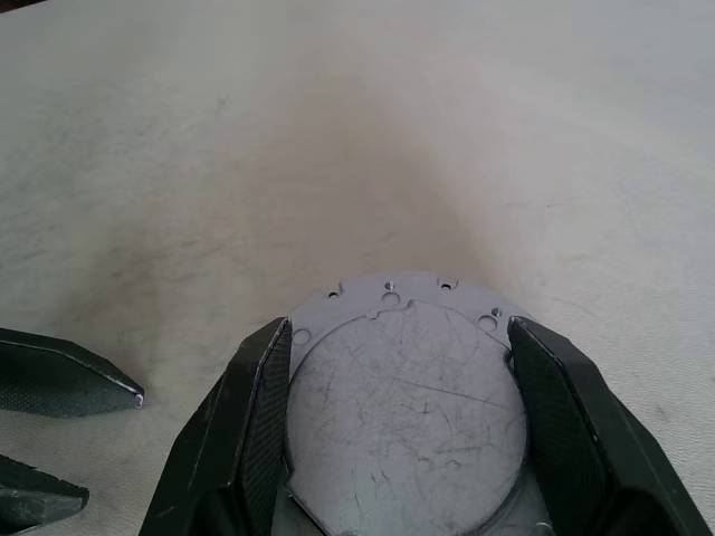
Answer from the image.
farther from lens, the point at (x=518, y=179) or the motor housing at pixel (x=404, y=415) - the point at (x=518, y=179)
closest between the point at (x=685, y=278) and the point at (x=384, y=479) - the point at (x=384, y=479)
